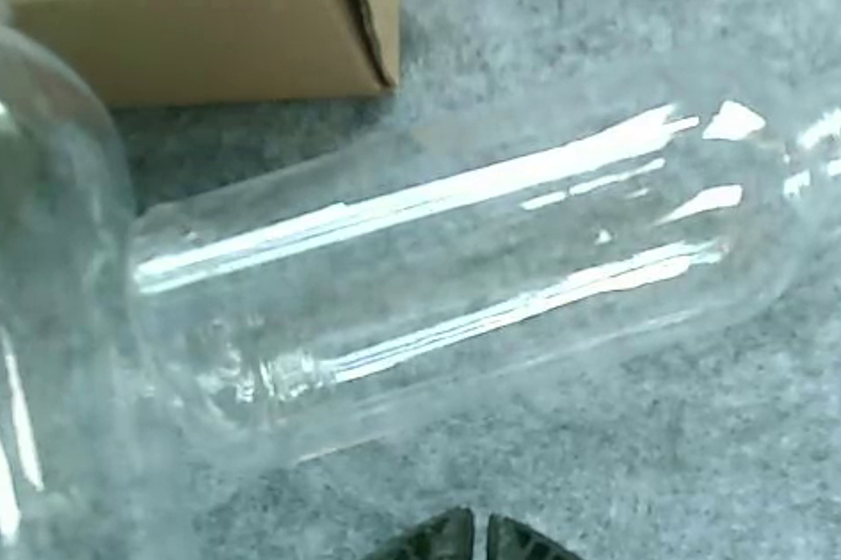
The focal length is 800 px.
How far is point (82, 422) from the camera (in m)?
0.14
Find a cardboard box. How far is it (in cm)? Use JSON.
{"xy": [155, 27], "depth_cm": 11.8}
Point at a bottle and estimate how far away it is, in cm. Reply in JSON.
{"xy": [326, 303], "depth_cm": 14.3}
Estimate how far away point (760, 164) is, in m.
0.14
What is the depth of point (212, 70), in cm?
13.4
